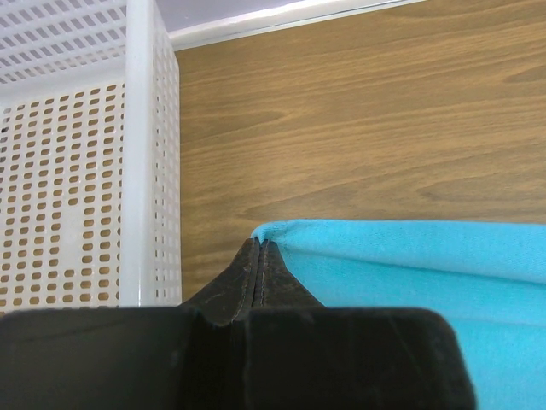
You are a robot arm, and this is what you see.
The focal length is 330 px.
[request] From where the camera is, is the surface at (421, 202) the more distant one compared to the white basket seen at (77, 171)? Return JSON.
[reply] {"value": false}
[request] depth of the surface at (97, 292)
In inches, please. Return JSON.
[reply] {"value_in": 9.7}
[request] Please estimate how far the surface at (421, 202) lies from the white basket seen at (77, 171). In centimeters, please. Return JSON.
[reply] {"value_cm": 26.3}
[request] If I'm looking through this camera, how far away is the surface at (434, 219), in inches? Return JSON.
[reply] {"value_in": 8.2}
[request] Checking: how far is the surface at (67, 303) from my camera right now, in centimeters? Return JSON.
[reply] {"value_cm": 25.1}
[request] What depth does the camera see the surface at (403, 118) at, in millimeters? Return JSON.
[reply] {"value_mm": 225}
